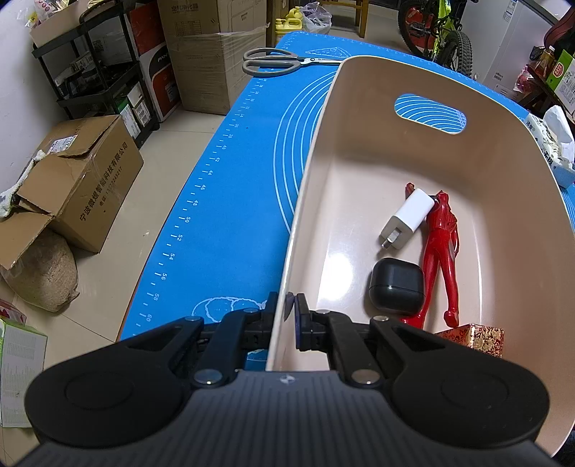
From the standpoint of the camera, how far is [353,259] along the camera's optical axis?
0.762 feet

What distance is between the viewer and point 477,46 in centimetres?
102.2

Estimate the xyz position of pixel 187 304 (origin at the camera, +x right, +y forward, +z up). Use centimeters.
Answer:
(-8.5, 21.0, -5.9)

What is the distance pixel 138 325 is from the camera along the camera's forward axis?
0.198 metres

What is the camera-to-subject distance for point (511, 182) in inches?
7.94

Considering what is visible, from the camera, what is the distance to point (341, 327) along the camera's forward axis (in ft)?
0.286

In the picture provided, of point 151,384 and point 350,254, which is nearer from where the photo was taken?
point 151,384

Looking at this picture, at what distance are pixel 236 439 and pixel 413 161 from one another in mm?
307

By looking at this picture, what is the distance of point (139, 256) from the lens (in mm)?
713

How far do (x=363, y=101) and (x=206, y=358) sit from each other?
0.251 m

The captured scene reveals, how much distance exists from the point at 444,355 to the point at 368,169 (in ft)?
0.819

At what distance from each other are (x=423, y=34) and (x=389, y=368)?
4.444 feet

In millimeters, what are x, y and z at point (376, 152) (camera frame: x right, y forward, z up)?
(98, 279, 91)

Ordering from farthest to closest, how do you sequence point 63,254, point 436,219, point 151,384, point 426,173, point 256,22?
point 256,22, point 63,254, point 426,173, point 436,219, point 151,384

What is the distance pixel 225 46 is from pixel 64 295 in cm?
96.6

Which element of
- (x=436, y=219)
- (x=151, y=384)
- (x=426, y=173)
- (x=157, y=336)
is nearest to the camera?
(x=151, y=384)

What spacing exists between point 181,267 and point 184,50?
0.926 metres

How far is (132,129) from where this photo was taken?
0.846 metres

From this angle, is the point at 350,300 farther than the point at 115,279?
No

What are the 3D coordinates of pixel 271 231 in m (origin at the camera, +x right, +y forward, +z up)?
(-0.016, 0.245, 0.002)

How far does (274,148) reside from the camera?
296 millimetres

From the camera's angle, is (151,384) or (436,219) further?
(436,219)

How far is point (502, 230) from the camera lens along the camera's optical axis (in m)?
0.214
